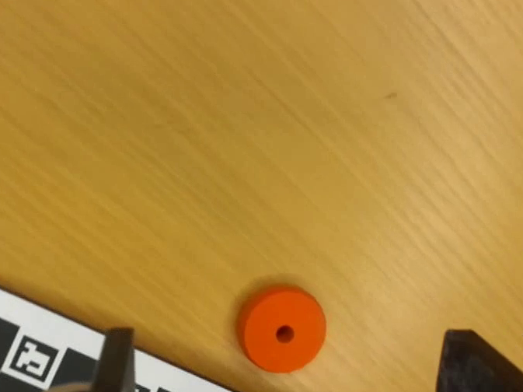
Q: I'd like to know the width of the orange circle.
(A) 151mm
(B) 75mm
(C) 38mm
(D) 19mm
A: (C)
